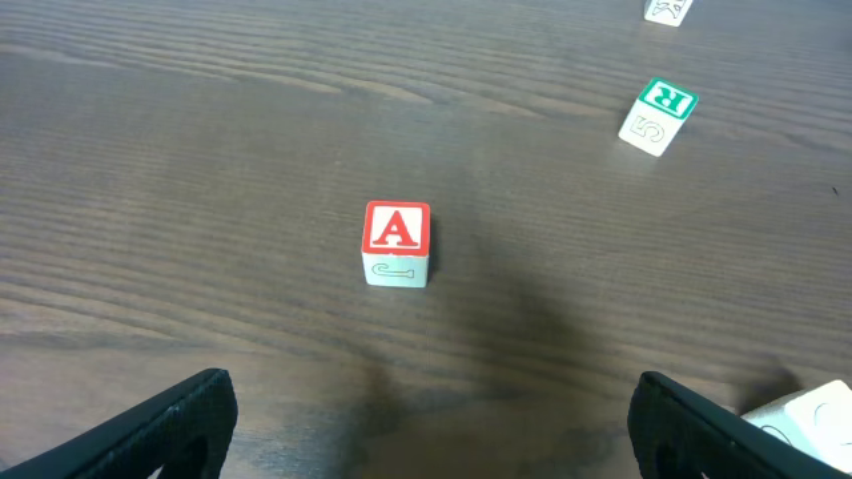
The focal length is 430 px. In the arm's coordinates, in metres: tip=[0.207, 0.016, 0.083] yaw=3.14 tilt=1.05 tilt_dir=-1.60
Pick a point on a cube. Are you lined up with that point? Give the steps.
Cube: pixel (806, 418)
Spot straight below the gripper: (414, 456)
Error right in the picture ≈ 0.146 m
Error up in the picture ≈ 0.010 m
Picture right, in the arm's axes = (cos(yaw), sin(yaw)) = (cos(3.14), sin(3.14)) = (-1.000, 0.002)
Picture up, in the arm's axes = (-sin(yaw), cos(yaw)) = (-0.002, -1.000)
Move = error right × picture right + error up × picture up = 0.146 × (-1.000, 0.002) + 0.010 × (-0.002, -1.000) = (-0.146, -0.010) m
Target = tip + move = (0.207, 0.016) + (-0.146, -0.010) = (0.061, 0.006) m
Length of the move = √((-0.146)² + (-0.010)²) = 0.146 m
Lined up (within 0.02 m)? 0.146 ≥ 0.02, so no
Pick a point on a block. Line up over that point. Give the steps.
Block: pixel (394, 245)
Spot straight below the gripper: (414, 456)
Error right in the picture ≈ -0.011 m
Error up in the picture ≈ 0.080 m
Picture right, in the arm's axes = (cos(yaw), sin(yaw)) = (cos(3.14), sin(3.14)) = (-1.000, 0.002)
Picture up, in the arm's axes = (-sin(yaw), cos(yaw)) = (-0.002, -1.000)
Move = error right × picture right + error up × picture up = -0.011 × (-1.000, 0.002) + 0.080 × (-0.002, -1.000) = (0.011, -0.080) m
Target = tip + move = (0.207, 0.016) + (0.011, -0.080) = (0.218, -0.064) m
Length of the move = √(0.011² + (-0.080)²) = 0.081 m
Lined up before moving (within 0.02 m)? 0.081 ≥ 0.02, so no
